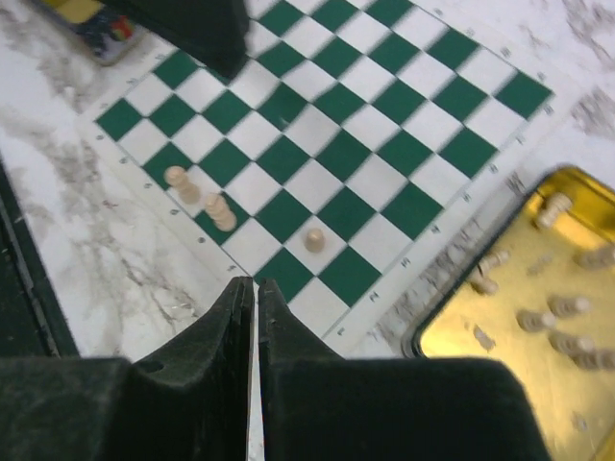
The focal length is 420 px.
Can you tell me which is farther away, the spot at (393, 354) or the spot at (347, 82)?

the spot at (347, 82)

Nearer to camera: the spot at (187, 106), or the spot at (398, 320)?

the spot at (398, 320)

I'd like the distance from the camera to the spot at (91, 30). Measure in cm. A rough figure will do.

36cm

For this image, determine the depth of the spot at (352, 172). Measure in cm. A rough figure will do.

36cm

If I'm looking through this camera, how far away is the spot at (96, 339) in cm? A rough figure will do.

33cm

Let me check the distance from the spot at (187, 106) to the spot at (91, 30). Measure in cm. A rough figure will do.

11cm

